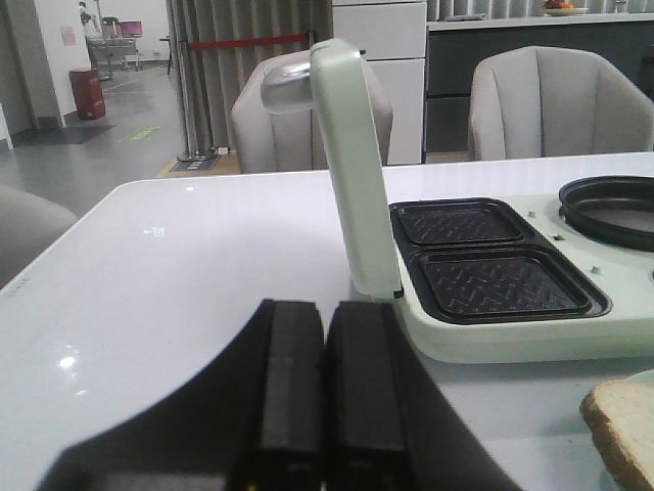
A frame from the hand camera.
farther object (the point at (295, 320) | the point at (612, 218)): The point at (612, 218)
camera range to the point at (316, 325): 10.5 cm
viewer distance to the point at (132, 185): 91.0 cm
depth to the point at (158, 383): 40.6 cm
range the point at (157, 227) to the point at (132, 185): 23.8 cm
